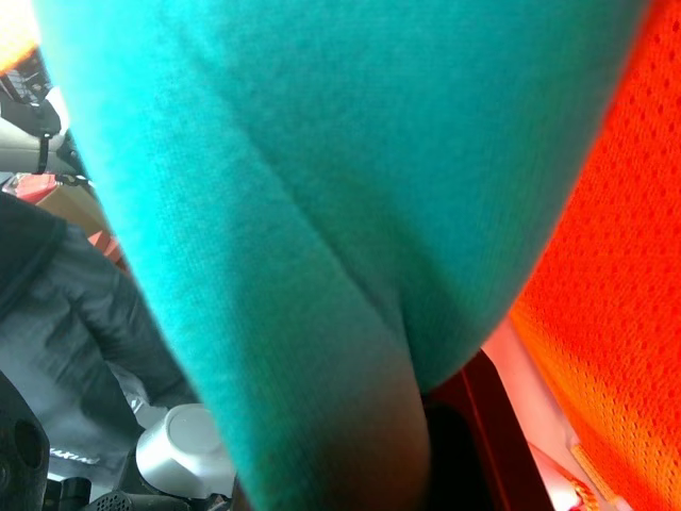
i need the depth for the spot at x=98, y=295 Approx. 67.4 centimeters
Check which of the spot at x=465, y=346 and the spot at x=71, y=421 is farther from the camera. The spot at x=71, y=421
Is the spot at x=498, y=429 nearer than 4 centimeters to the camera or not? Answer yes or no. No
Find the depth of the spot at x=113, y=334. Approx. 70.3 centimeters
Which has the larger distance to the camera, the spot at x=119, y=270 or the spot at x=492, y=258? The spot at x=119, y=270
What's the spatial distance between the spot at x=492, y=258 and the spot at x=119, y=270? Approx. 78.9 centimeters
